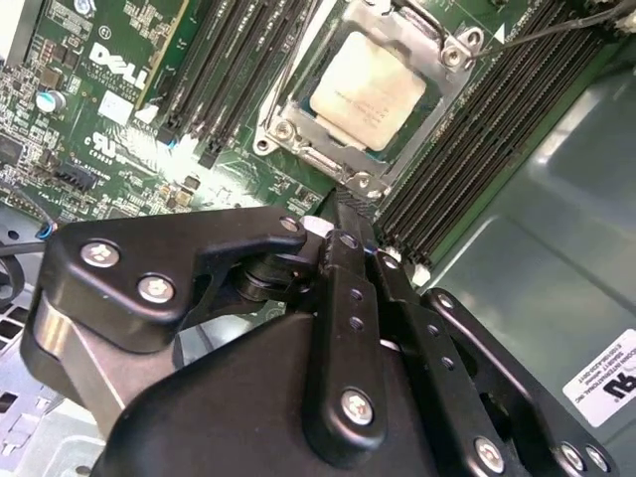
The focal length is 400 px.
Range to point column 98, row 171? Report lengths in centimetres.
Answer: Approx. 19.6cm.
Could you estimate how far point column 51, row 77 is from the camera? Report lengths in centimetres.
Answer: Approx. 17.4cm.
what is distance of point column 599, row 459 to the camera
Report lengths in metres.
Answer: Approx. 0.086m.
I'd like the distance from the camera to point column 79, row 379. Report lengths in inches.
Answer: Approx. 2.8in.
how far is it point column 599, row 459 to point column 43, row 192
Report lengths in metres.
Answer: Approx. 0.243m.
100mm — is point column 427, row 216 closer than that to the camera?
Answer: No.
